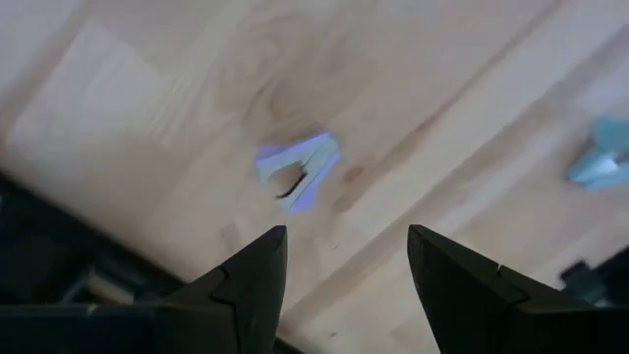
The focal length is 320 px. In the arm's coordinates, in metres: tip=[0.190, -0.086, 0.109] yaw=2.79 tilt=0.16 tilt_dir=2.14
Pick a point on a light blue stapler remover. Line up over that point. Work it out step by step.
Light blue stapler remover: pixel (600, 171)
Going straight down, the gripper lands at: (310, 135)
Error right in the image: about 0.212 m
Error up in the image: about -0.031 m
Image right, in the arm's axes = (cos(yaw), sin(yaw)) = (cos(2.79), sin(2.79)) = (-0.939, 0.344)
Image up, in the arm's axes = (-sin(yaw), cos(yaw)) = (-0.344, -0.939)
Move = error right * image right + error up * image up = 0.212 * (-0.939, 0.344) + (-0.031) * (-0.344, -0.939) = (-0.188, 0.102) m
New position = tip + move = (0.190, -0.086) + (-0.188, 0.102) = (0.002, 0.016) m
Distance to move = sqrt((-0.188)^2 + 0.102^2) = 0.214 m
Lined up to begin with (within 0.02 m)? 0.214 >= 0.02, so no
